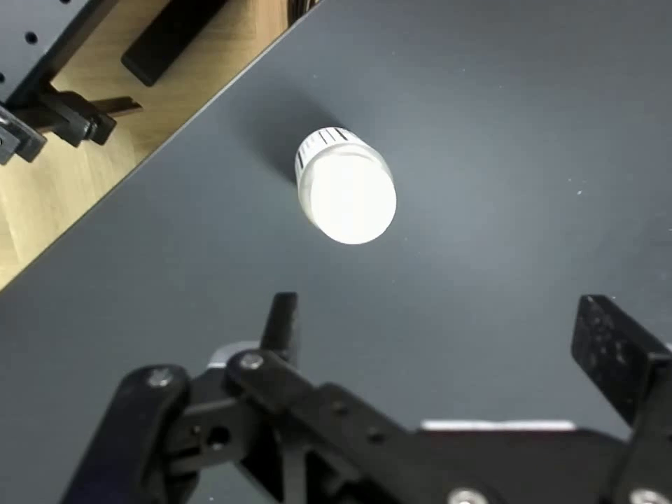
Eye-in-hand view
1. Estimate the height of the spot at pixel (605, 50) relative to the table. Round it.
0 centimeters
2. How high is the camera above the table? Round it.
35 centimeters
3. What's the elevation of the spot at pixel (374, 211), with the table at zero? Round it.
11 centimeters
